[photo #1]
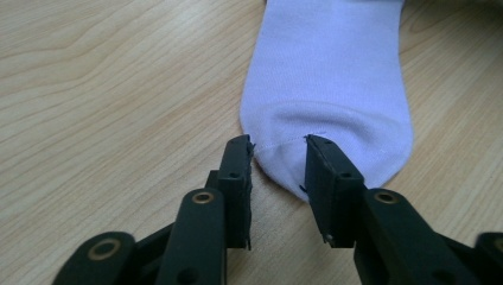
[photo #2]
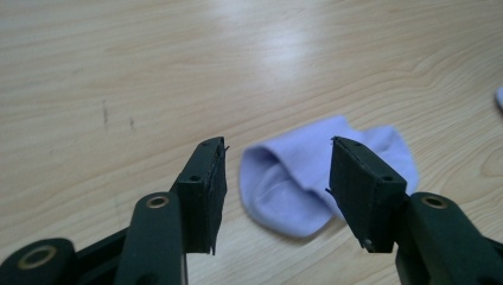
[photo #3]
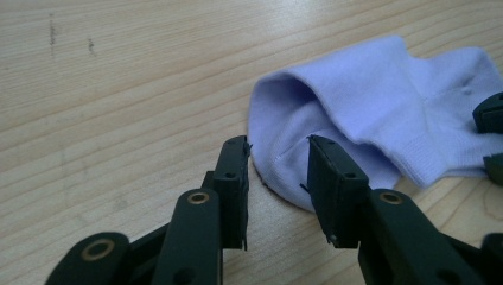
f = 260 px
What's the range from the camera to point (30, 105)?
13.2 cm
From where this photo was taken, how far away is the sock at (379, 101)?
12.1 cm
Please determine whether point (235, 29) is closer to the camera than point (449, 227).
no
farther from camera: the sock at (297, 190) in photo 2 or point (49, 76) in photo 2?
point (49, 76) in photo 2
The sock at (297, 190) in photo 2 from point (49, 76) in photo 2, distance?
26.5 cm
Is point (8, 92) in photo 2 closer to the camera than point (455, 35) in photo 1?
no
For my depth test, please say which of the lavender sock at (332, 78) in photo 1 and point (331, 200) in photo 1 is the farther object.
the lavender sock at (332, 78) in photo 1
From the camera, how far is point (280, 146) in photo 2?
18.2 cm
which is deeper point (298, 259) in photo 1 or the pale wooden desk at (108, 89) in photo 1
the pale wooden desk at (108, 89) in photo 1
